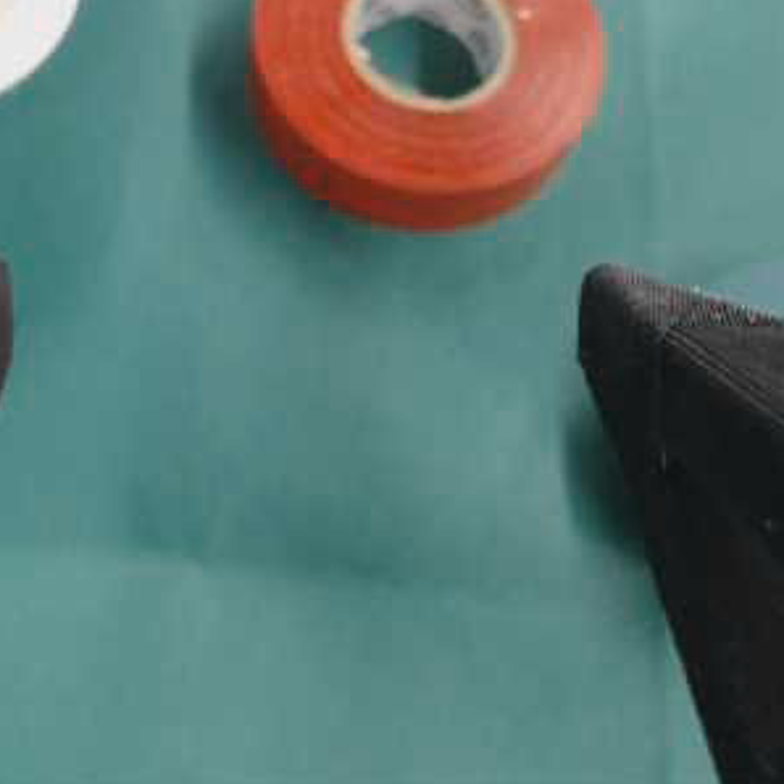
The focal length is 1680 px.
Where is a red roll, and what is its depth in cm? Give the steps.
Pixel: (406, 161)
Endpoints: (253, 61), (603, 61)
Size in pixels = 603 − 253 = 350 px
Physical size ≈ 7.2 cm
Depth = focal length × physical size / size in pixels = 1680 × 7.2 / 350 = 34.6 cm
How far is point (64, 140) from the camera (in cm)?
33.9
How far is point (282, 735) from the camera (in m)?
0.29
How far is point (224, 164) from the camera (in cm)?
34.1
